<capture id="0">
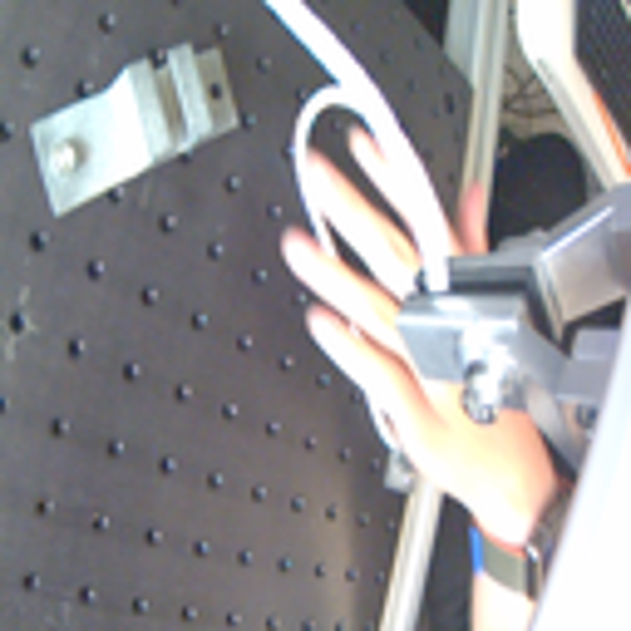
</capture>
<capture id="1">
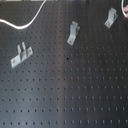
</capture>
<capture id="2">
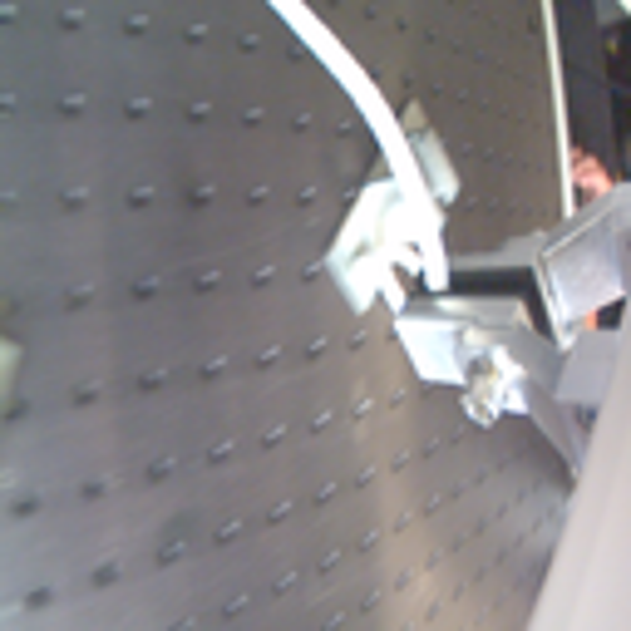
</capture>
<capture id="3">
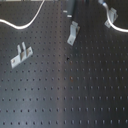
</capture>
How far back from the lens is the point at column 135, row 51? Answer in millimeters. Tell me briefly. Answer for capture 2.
About 175 millimeters from the camera.
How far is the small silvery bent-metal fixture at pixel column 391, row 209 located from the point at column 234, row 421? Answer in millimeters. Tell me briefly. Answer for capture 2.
Around 104 millimeters, point to point.
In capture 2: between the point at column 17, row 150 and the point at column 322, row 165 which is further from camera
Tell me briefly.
The point at column 322, row 165, by depth.
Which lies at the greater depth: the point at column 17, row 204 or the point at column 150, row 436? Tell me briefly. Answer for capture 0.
The point at column 150, row 436, it's more distant.
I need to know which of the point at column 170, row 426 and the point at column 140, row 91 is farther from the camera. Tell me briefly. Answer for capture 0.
The point at column 170, row 426 is further away.
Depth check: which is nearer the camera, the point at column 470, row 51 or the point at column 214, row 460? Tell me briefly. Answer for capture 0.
Pretty sure it's the point at column 214, row 460.
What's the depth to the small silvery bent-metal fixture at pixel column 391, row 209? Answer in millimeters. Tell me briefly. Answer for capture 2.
It's 238 millimeters away.
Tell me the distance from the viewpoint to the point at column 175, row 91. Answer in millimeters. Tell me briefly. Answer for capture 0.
About 192 millimeters.
